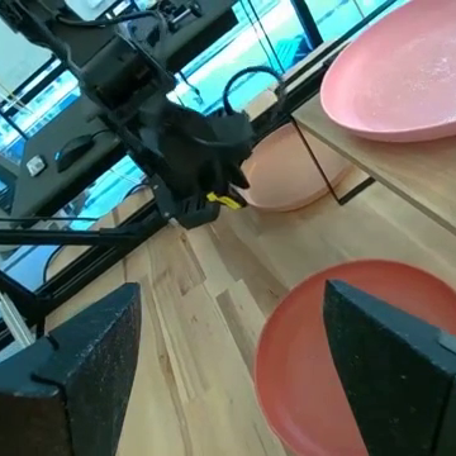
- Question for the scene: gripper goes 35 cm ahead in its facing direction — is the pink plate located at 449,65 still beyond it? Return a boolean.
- False
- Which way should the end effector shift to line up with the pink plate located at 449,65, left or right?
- Right.
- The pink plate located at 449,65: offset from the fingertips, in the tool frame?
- 20.6 cm right; 6.3 cm up; 27.8 cm forward.
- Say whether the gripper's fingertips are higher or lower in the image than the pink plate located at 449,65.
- Lower.
